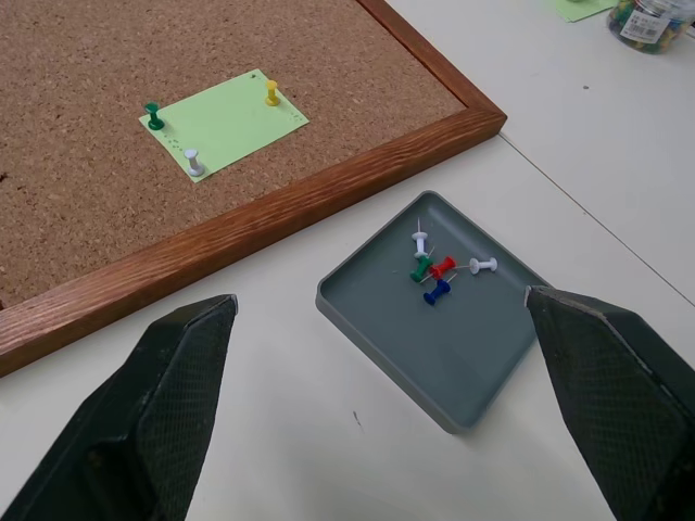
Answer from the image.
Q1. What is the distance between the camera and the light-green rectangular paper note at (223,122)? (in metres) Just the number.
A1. 0.228

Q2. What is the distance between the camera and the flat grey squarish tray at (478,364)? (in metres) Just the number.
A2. 0.196

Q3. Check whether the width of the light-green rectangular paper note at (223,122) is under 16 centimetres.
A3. yes

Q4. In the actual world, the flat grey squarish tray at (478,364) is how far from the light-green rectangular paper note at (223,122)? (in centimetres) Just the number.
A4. 17.9

